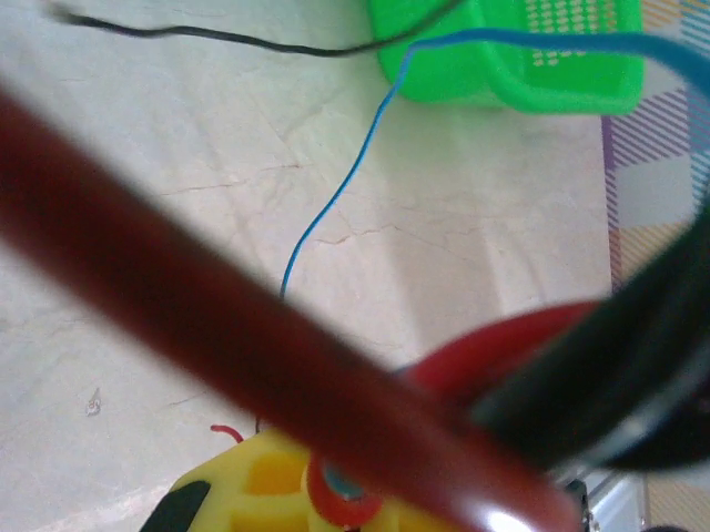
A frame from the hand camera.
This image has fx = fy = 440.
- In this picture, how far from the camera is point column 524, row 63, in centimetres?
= 41.5
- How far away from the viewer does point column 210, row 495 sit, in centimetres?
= 6.0
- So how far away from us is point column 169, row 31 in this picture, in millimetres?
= 212
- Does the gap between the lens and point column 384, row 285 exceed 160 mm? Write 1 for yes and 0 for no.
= 1
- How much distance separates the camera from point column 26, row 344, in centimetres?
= 17.1
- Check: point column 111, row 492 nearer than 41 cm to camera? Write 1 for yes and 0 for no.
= 1
